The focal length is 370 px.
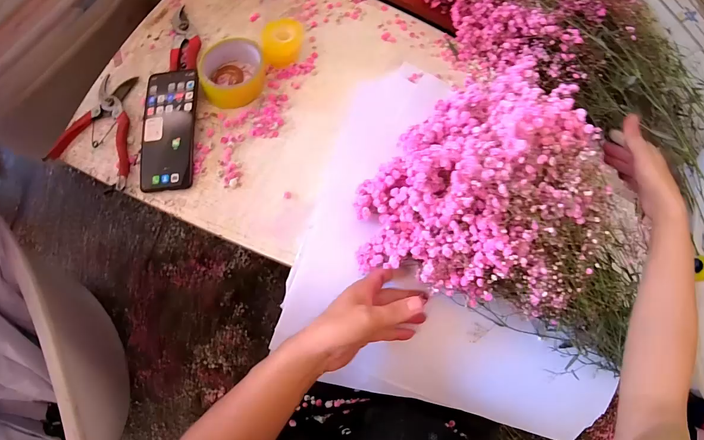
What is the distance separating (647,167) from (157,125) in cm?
61.5

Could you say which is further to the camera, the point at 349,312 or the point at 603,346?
the point at 603,346

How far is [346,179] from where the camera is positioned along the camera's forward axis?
0.483m

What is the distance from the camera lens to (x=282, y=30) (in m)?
0.476

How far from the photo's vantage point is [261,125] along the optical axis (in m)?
0.474

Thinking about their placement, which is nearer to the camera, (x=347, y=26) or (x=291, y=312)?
(x=291, y=312)

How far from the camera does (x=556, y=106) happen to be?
329mm

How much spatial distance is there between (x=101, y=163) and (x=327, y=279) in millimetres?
364

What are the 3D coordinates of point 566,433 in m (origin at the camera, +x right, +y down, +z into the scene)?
(0.388, 0.400, 0.511)

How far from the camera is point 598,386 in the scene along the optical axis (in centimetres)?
46.9

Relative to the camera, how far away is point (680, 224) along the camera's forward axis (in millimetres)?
289

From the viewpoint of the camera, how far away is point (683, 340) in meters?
0.246

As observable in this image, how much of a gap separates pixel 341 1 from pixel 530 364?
66.8cm

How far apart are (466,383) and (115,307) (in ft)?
3.234

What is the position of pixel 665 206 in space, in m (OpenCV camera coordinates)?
(0.354, -0.024, 0.307)

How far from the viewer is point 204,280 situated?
95.9cm

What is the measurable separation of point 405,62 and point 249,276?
681mm

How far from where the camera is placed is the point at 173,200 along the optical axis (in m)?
0.433

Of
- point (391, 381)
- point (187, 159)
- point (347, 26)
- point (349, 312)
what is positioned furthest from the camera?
point (347, 26)

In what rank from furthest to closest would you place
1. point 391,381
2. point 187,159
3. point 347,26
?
1. point 347,26
2. point 391,381
3. point 187,159

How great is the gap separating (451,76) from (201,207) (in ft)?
1.427

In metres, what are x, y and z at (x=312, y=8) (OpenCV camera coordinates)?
(-0.081, -0.356, 0.547)
